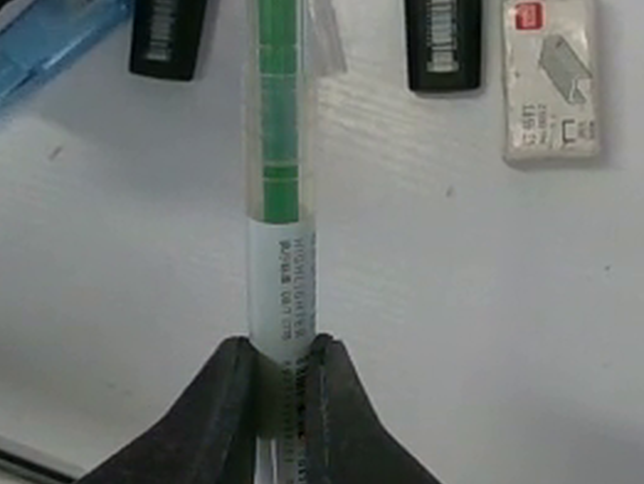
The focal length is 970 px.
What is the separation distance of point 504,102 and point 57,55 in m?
0.158

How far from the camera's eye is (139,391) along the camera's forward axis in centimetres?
35.1

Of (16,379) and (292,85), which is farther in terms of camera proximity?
(16,379)

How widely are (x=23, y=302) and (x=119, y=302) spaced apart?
0.126ft

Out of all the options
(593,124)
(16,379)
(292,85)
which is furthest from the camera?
(16,379)

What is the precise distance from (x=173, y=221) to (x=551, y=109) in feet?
0.448

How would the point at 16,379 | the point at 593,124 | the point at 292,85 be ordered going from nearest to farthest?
the point at 292,85 < the point at 593,124 < the point at 16,379

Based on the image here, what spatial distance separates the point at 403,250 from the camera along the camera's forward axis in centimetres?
33.0

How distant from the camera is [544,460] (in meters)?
0.321

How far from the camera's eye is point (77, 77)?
35.5 cm

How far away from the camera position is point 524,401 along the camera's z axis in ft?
1.058

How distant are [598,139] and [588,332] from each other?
63mm

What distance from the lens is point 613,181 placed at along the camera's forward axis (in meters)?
0.316

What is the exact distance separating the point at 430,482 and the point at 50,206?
0.291 metres

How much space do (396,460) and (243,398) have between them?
0.088ft

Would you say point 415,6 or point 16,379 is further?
point 16,379

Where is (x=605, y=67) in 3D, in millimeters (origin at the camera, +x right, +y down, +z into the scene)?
(93, -57, 316)

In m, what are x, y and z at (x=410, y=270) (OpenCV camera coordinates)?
(0.030, 0.010, 0.330)

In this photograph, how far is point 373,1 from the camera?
332 mm

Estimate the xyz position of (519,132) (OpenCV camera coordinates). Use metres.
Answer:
(0.062, -0.035, 0.307)

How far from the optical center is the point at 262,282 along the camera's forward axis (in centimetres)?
13.3

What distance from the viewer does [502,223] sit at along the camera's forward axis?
0.324m
